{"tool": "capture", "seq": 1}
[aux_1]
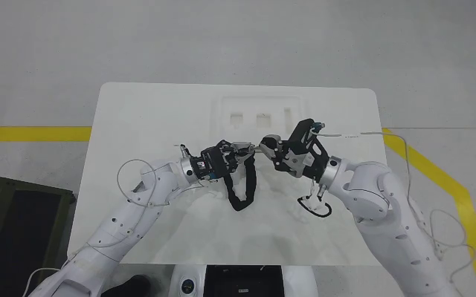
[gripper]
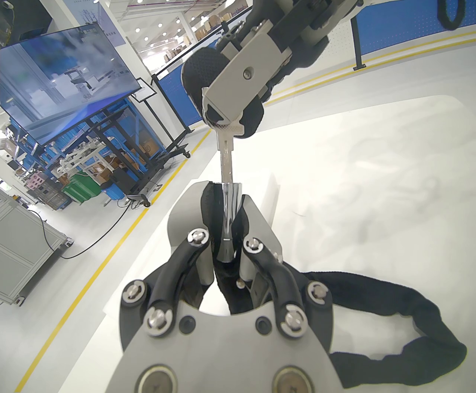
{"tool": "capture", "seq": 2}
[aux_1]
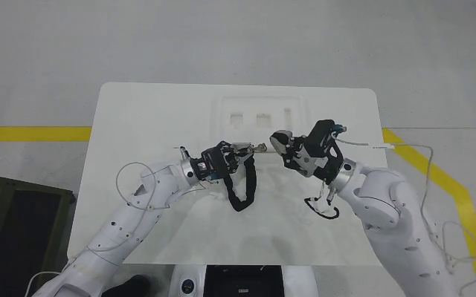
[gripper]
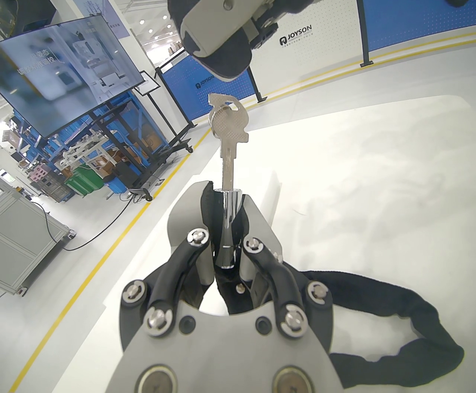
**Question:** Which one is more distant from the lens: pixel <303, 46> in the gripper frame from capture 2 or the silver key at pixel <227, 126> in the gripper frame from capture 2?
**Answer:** Pixel <303, 46> in the gripper frame from capture 2.

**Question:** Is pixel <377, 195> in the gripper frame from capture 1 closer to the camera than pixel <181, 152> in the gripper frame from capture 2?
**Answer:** Yes.

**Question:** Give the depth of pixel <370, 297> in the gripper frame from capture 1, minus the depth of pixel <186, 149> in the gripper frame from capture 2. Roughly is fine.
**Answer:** -258 cm.

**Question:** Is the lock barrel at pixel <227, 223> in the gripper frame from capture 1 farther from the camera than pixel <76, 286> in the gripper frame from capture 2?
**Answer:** No.

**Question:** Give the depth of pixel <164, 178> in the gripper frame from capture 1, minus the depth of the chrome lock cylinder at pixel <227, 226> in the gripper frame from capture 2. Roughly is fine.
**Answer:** 233 cm.

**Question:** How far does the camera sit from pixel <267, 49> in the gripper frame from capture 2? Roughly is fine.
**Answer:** 225 cm.

